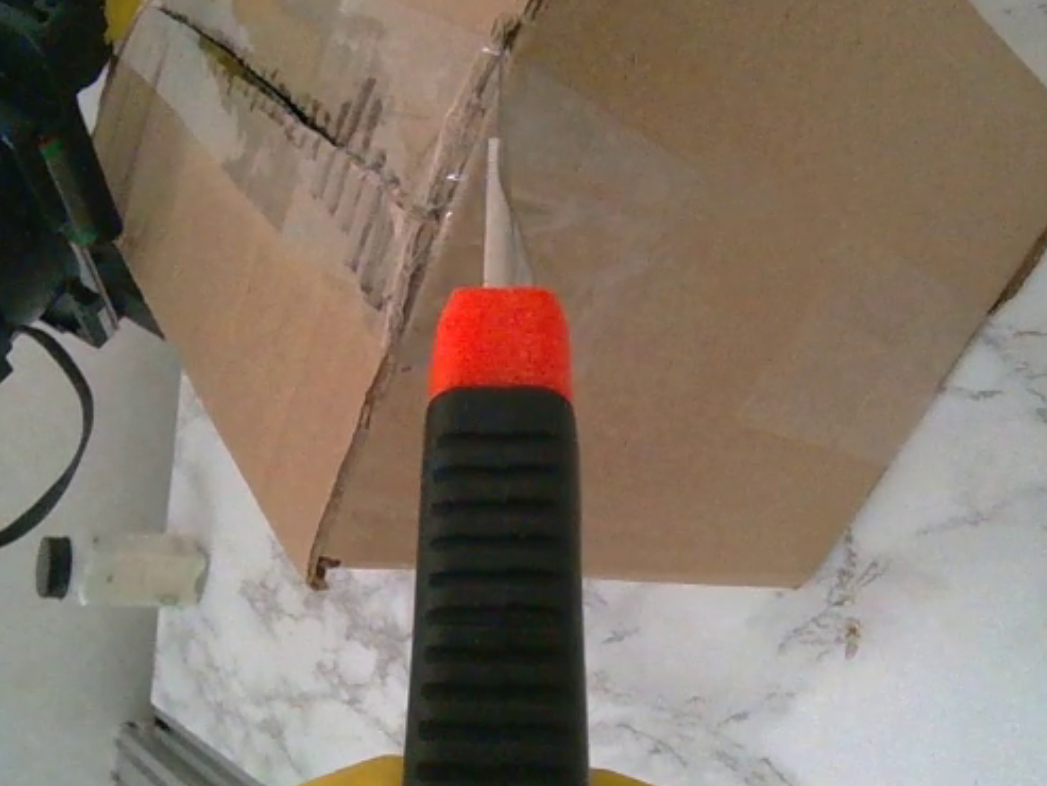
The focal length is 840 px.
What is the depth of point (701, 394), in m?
0.172
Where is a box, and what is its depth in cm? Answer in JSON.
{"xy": [788, 175], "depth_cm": 14.6}
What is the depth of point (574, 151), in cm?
12.3
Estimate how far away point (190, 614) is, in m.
0.629
